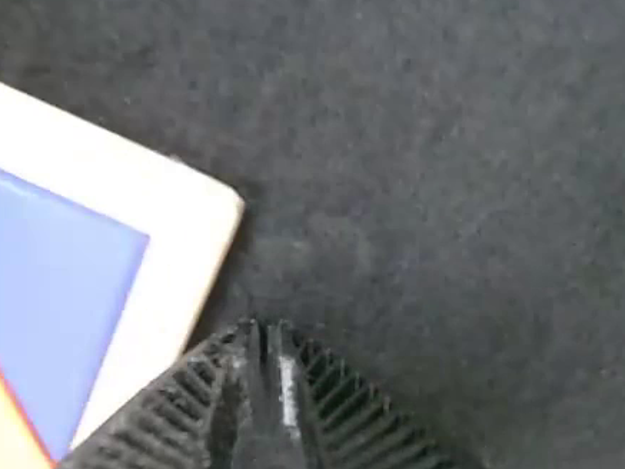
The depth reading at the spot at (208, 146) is 111 millimeters.
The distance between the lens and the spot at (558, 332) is 121 millimeters.
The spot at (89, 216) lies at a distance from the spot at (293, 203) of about 35 millimeters.
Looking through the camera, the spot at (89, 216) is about 111 millimeters away.
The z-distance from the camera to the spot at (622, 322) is 121 millimeters.
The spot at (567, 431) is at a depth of 127 millimeters.
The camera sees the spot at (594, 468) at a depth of 130 millimeters.
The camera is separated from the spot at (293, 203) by 114 millimeters.
